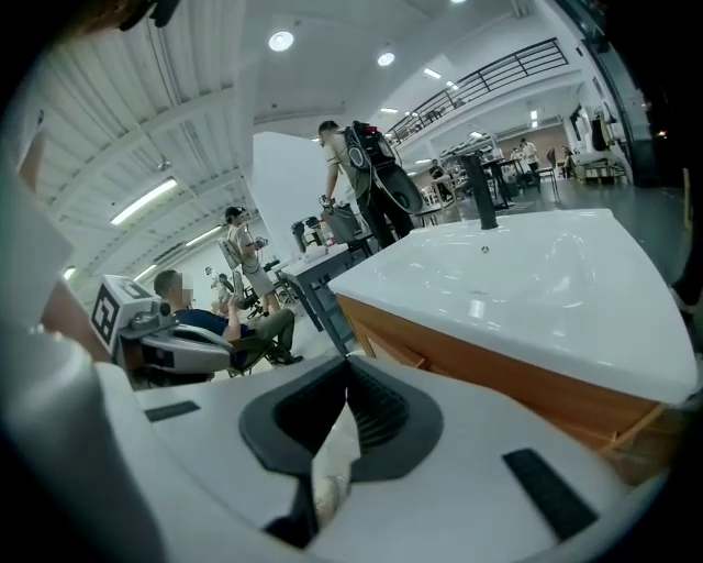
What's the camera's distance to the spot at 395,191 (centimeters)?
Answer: 116.7 cm
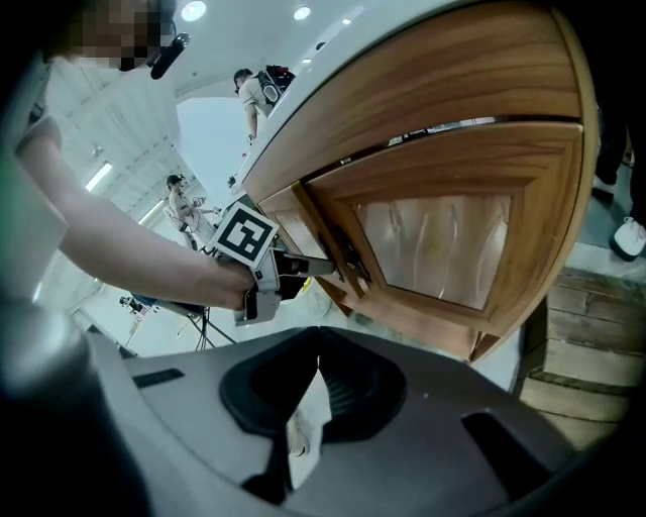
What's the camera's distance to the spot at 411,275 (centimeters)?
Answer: 21.5 cm
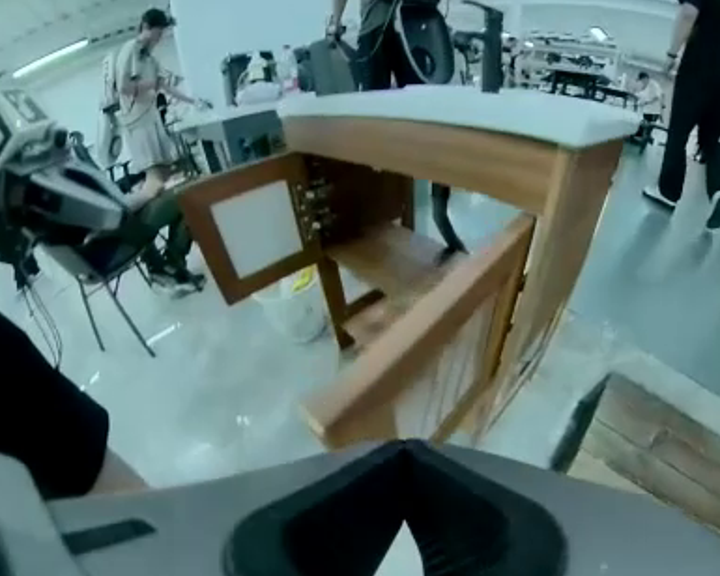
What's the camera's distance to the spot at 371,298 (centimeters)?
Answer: 96.9 cm
